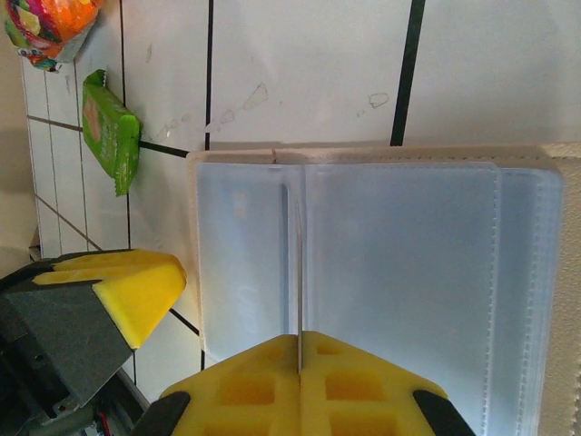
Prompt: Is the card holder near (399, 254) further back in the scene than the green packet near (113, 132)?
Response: no

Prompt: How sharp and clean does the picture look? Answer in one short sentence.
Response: The picture is a little soft and grainy, but the main objects are clear.

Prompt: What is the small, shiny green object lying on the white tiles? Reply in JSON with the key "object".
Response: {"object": "snack packet"}

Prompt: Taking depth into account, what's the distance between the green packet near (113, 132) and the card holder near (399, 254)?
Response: ~7.4 inches

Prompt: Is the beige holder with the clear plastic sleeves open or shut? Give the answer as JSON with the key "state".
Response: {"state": "open"}

